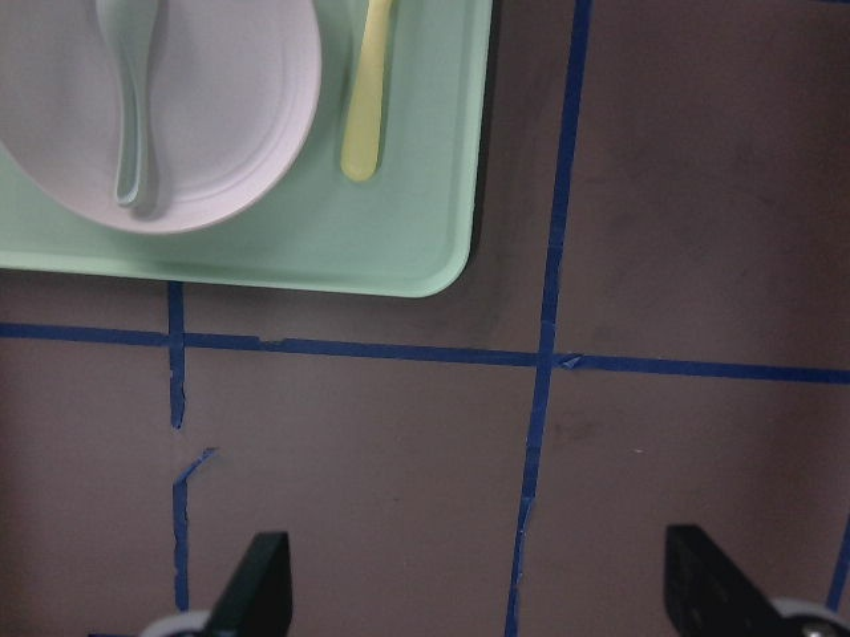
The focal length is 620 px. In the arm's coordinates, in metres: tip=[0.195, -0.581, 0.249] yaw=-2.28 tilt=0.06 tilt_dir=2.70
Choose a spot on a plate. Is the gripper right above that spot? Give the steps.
Plate: at (234, 80)
Where the gripper would land: (443, 349)
Gap right in the image ≈ -0.120 m
Gap up in the image ≈ 0.168 m
Image right, in the arm's axes = (cos(yaw), sin(yaw)) = (cos(-2.28), sin(-2.28)) = (-0.651, -0.759)
Image up, in the arm's axes = (-sin(yaw), cos(yaw)) = (0.759, -0.651)
Move = gap right × image right + gap up × image up = -0.120 × (-0.651, -0.759) + 0.168 × (0.759, -0.651) = (0.206, -0.018) m
Goal = tip + move = (0.195, -0.581) + (0.206, -0.018) = (0.401, -0.599) m
Length of the move = √(0.206² + (-0.018)²) = 0.207 m
Lined up (within 0.02 m)? 0.207 ≥ 0.02, so no
